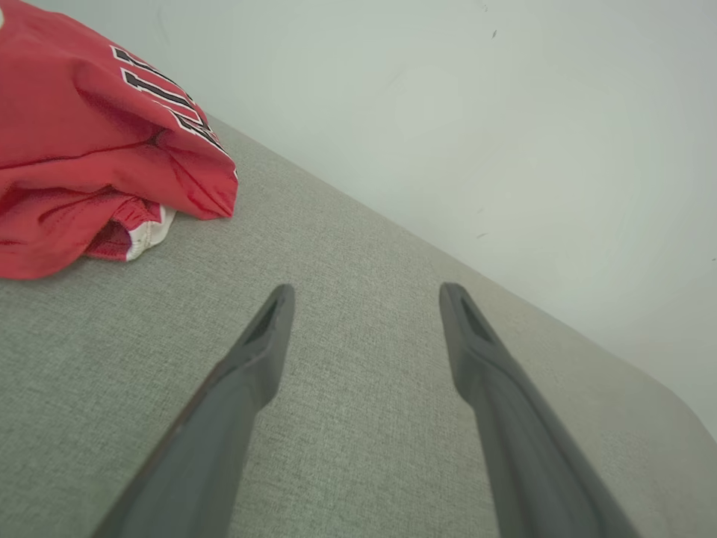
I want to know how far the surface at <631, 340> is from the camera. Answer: 72.8 cm
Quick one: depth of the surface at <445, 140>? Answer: 56.0 cm
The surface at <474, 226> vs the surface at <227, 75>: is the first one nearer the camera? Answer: nope
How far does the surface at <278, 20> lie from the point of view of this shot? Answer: 49.5 cm
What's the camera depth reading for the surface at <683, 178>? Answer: 56.2 cm
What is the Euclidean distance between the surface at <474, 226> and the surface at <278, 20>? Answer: 42.8 cm
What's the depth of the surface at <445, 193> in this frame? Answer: 60.2 cm
